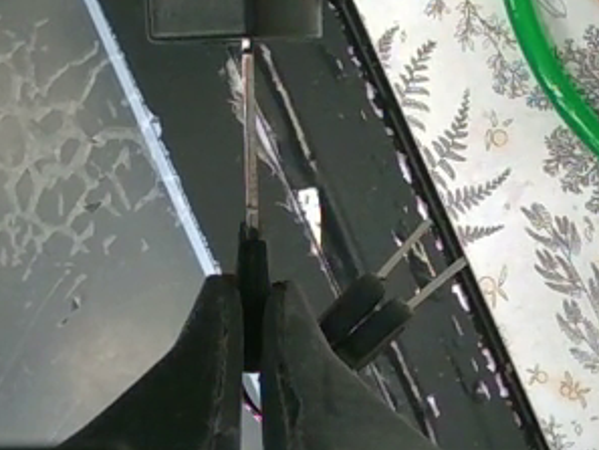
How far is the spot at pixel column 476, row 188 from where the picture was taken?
Somewhere near 43.2 centimeters.
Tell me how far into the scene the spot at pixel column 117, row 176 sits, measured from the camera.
Roughly 49.3 centimeters.
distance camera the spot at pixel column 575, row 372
It's roughly 43.4 centimeters from the lens.
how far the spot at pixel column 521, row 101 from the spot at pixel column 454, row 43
About 4.2 centimeters, straight-line.
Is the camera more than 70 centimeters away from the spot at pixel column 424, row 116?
No.
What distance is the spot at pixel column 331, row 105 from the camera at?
Roughly 44.8 centimeters.
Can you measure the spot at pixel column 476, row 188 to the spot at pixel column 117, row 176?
Around 20.0 centimeters, point to point.
